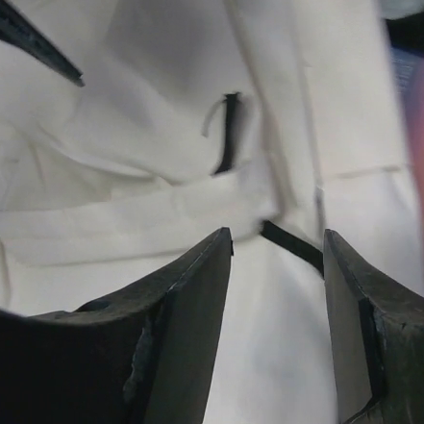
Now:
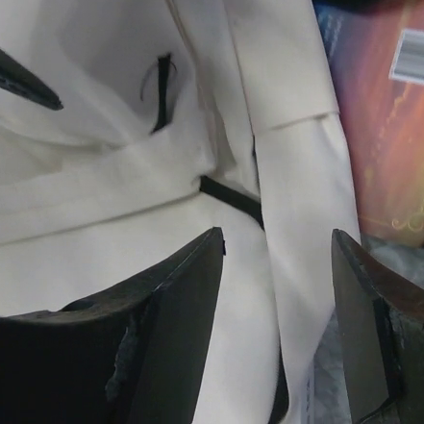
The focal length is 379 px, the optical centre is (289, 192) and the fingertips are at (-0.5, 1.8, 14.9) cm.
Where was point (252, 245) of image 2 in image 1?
[312, 296]
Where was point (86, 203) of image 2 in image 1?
[136, 236]
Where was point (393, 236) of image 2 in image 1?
out of view
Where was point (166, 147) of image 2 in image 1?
[227, 188]
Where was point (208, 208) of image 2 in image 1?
[266, 252]
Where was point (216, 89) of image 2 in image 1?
[283, 131]
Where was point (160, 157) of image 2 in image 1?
[219, 197]
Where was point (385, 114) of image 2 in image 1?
out of view
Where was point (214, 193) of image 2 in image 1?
[276, 239]
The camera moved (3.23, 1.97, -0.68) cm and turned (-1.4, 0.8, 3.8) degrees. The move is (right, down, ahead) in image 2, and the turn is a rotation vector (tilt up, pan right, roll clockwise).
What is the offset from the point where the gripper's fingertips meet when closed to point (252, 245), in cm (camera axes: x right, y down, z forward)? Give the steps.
Same point in image 1: (312, 296)
Lens distortion: small
With the camera's turn undone = (312, 296) rotated by (1.4, -0.8, -3.8) degrees = (313, 284)
Disparity in x = 313 - 252 = 61 px
Pixels from centre = 313 - 289 = 24 px
Depth = (focal length · move right - pixels from centre · move ahead) / disparity = (379 · 3.23 - 24 · (-0.68)) / 61 = (1224.17 - (-16.32)) / 61 = 1240.49 / 61 = 20.3 cm
Right of the camera = (x - centre x) · depth / focal length = (252 - 289) · 20.3 / 379 = -2.0 cm
Down from the camera = (y - centre y) · depth / focal length = (245 - 192) · 20.3 / 379 = 2.8 cm
Offset = (right, down, depth) - fingertips = (-2.0, 2.8, 20.3) - (-0.5, 1.8, 14.9) = (-1.5, 1.0, 5.4) cm
Between the fingers? no
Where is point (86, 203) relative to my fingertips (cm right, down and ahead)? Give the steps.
Same point in image 1: (136, 236)
Lens distortion: small
With the camera's turn undone = (136, 236) rotated by (1.4, -0.8, -3.8) degrees = (133, 237)
Disparity in x = 133 - 86 = 47 px
Pixels from centre = 133 - 289 = -156 px
Depth = (focal length · move right - pixels from centre · move ahead) / disparity = (379 · 3.23 - (-156) · (-0.68)) / 47 = (1224.17 - 106.08) / 47 = 1118.09 / 47 = 23.8 cm
Right of the camera ≈ -12.9 cm
Down from the camera ≈ 0.7 cm
Offset = (right, down, depth) - fingertips = (-12.9, 0.7, 23.8) - (-0.5, 1.8, 14.9) = (-12.4, -1.1, 8.9) cm
Between the fingers? no
